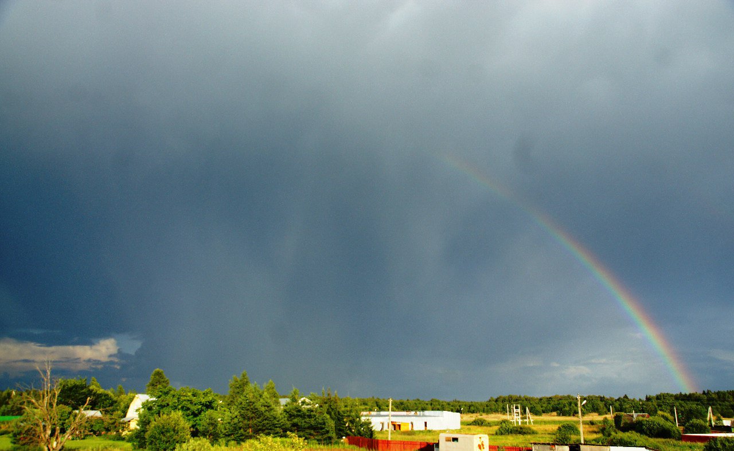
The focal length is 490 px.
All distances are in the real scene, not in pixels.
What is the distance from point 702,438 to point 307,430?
43.6 metres

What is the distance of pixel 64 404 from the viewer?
7088 centimetres

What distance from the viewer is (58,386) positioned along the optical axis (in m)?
42.9

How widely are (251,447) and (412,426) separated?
202 feet

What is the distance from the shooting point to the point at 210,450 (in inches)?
1446

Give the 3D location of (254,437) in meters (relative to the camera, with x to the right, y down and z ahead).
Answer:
(-11.49, 21.63, 49.47)

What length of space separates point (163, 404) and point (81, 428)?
9748 mm

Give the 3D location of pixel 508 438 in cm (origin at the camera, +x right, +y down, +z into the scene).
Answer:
(1812, 2734, 6219)

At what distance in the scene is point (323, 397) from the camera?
54.9 m

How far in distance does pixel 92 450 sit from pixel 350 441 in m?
24.9

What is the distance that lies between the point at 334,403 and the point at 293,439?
3028 centimetres

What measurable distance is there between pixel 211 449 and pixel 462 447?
64.4 feet

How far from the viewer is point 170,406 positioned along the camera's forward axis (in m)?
55.4

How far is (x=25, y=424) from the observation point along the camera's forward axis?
47438 mm

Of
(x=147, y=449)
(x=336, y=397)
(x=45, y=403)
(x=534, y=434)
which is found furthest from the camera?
(x=534, y=434)

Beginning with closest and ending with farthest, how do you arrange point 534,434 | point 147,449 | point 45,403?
point 45,403
point 147,449
point 534,434

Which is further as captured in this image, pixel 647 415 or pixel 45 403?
pixel 647 415

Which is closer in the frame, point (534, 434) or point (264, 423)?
point (264, 423)

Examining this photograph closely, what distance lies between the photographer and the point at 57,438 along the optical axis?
37031 mm

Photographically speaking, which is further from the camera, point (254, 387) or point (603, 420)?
point (603, 420)

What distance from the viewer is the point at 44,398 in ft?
113

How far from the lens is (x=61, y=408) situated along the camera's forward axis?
5681 centimetres

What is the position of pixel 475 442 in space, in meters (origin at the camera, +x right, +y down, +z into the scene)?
(8.15, 16.33, 36.56)
